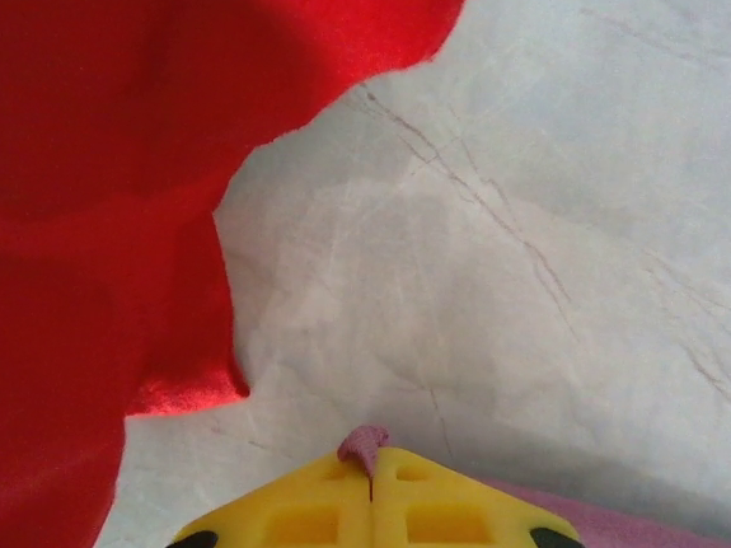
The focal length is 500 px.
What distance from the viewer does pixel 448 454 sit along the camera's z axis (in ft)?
0.393

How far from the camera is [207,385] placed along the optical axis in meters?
0.116

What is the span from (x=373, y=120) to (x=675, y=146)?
70 millimetres

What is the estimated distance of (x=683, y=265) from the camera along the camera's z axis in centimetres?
11.5

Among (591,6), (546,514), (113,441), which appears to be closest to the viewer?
(546,514)

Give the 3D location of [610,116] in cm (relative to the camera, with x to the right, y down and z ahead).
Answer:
(5.6, -3.6, 11.4)

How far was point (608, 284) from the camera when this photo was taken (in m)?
0.116

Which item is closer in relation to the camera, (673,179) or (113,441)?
(113,441)

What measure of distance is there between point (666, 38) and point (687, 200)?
3.7cm

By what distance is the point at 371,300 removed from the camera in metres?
0.118

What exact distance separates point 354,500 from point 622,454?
0.267 feet

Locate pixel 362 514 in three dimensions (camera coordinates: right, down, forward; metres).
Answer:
(0.000, 0.032, 0.066)

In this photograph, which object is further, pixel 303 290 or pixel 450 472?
pixel 303 290

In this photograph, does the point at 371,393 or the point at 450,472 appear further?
the point at 371,393

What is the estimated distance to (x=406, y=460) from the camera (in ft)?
0.269

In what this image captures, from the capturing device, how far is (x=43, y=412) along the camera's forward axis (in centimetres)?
7.2

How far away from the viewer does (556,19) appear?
0.370 ft

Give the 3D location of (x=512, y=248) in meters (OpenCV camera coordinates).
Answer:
(0.034, -0.006, 0.116)

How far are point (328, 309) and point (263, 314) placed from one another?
1.6cm

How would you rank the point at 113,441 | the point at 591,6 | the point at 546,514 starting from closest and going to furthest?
1. the point at 546,514
2. the point at 113,441
3. the point at 591,6

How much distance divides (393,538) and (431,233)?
0.071m

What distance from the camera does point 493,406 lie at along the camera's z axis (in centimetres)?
11.9

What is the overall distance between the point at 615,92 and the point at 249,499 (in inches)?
4.43
